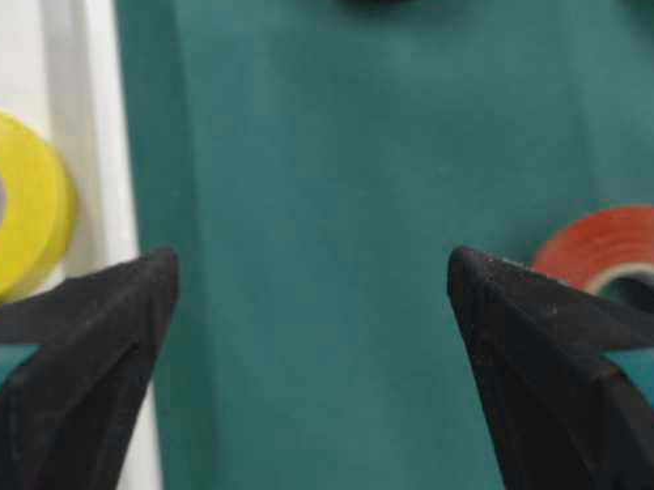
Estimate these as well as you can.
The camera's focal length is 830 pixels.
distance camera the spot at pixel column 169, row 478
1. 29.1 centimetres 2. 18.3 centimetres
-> 1
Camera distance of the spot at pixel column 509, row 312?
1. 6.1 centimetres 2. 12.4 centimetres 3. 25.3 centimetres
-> 2
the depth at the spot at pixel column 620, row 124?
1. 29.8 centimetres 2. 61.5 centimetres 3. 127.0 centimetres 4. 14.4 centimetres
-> 1
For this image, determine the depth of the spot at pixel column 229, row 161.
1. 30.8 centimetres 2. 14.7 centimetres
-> 1
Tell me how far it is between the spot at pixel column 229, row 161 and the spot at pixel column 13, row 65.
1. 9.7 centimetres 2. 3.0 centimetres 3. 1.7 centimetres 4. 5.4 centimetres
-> 1
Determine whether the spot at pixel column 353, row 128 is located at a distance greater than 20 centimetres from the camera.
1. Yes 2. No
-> 1
